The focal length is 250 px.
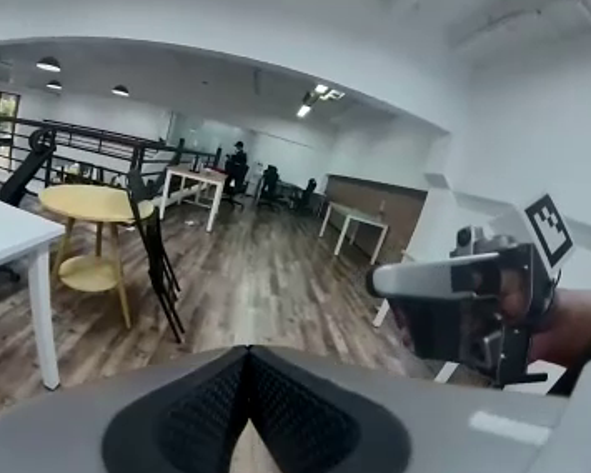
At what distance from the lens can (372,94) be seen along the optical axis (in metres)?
2.544

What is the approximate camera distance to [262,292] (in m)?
2.256

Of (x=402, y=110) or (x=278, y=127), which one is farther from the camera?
(x=278, y=127)

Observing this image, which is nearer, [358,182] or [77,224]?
[77,224]

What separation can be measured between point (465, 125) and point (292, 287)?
2.867 meters

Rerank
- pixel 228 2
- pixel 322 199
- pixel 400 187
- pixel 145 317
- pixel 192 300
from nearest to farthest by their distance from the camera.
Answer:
pixel 145 317 < pixel 192 300 < pixel 228 2 < pixel 400 187 < pixel 322 199

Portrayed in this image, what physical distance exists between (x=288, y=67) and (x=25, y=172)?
249.8cm

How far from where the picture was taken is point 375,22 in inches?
93.12

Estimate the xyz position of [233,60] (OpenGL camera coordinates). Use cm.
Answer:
(-61.5, 194.8, -237.2)

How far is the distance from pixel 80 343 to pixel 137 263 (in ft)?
3.351

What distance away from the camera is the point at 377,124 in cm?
529.7

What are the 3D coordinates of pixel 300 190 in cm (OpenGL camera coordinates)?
(14.0, 116.5, -638.0)

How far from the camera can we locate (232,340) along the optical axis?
1.515 metres

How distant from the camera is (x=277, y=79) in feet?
17.245

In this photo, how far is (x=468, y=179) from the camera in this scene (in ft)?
8.794

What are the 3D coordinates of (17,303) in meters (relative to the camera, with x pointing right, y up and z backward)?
(-1.581, -0.418, -0.902)

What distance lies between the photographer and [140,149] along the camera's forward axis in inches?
95.98

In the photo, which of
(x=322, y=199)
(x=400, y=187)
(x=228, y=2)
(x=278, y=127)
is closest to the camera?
(x=228, y=2)

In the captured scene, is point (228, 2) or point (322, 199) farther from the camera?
point (322, 199)

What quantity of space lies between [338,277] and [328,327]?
1.304 m

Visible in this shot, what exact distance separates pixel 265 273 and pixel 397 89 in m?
2.539

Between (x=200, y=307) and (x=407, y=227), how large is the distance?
3.257 m

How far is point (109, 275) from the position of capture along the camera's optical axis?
1.161 metres
